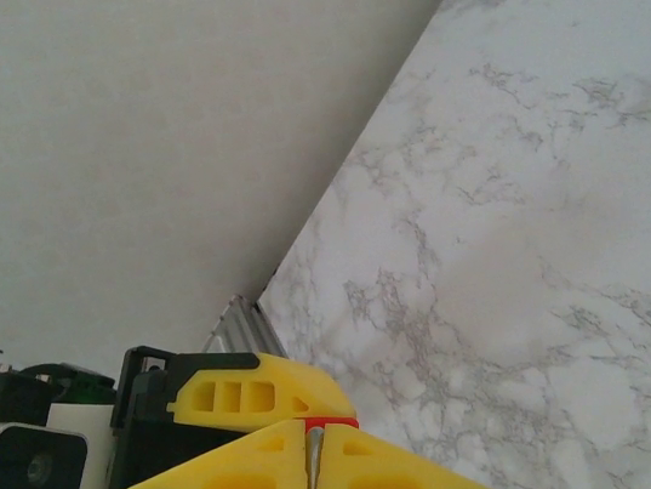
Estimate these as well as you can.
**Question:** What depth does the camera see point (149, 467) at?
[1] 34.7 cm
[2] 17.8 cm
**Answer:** [2]

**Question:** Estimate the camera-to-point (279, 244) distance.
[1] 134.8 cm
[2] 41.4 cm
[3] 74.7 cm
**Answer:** [3]

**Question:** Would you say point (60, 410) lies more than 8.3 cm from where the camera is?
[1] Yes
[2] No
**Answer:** [1]

